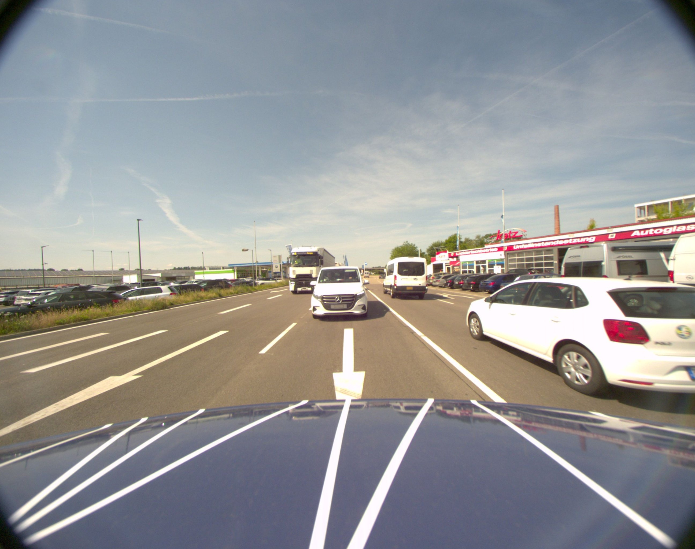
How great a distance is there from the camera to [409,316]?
9339 mm

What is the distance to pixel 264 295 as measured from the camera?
20299 millimetres

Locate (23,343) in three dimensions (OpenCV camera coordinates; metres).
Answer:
(-8.66, 1.76, 6.50)

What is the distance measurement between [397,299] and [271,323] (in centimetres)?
752

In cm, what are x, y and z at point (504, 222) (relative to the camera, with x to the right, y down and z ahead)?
(2104, -740, 3298)

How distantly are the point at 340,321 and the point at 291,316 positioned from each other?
7.62 feet

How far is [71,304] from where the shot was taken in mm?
11013

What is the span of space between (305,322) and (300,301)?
6.64m

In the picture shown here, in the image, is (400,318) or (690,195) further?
(690,195)

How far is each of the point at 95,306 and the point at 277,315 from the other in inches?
277

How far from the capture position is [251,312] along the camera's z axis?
11113mm

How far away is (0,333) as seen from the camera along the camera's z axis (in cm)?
658

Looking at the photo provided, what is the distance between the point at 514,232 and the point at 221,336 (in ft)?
139

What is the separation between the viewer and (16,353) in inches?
223

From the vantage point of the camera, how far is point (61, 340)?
22.1 ft

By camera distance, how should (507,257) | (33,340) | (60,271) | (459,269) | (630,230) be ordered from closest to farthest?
(33,340), (630,230), (507,257), (459,269), (60,271)

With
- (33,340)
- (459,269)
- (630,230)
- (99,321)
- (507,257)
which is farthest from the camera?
(459,269)

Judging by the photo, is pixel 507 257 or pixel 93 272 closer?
pixel 507 257

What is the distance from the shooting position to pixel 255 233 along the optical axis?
1095 inches

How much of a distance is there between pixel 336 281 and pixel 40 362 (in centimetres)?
801

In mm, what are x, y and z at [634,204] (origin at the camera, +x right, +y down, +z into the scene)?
(90643, -22996, 77410)

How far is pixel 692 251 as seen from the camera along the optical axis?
316 inches

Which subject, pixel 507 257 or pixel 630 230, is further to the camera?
pixel 507 257
